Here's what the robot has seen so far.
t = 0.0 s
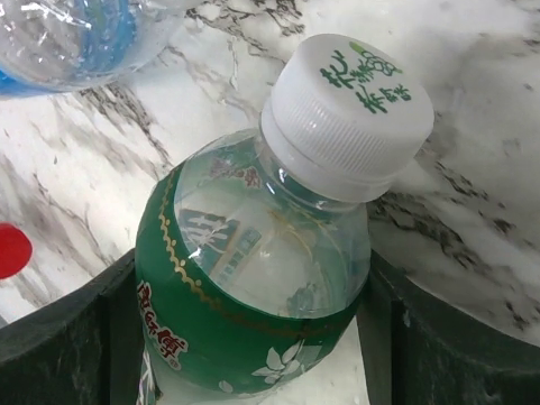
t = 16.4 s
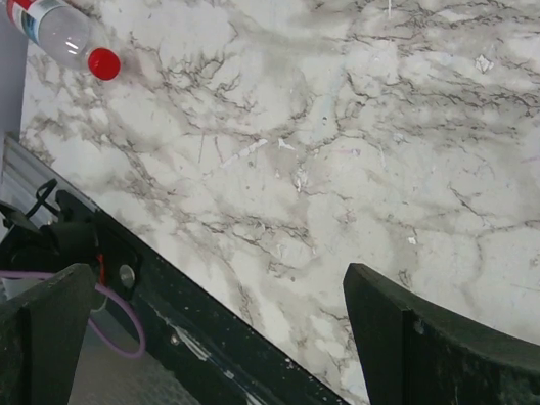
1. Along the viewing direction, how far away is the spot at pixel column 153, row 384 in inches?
20.9
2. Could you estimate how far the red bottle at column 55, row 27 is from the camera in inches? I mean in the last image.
19.1
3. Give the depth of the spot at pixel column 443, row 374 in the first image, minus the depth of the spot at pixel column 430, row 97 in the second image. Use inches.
-9.3
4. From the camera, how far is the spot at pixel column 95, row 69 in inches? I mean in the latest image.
18.2
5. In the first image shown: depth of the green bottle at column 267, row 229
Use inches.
4.3
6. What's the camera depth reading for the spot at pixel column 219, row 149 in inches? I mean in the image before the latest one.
4.8
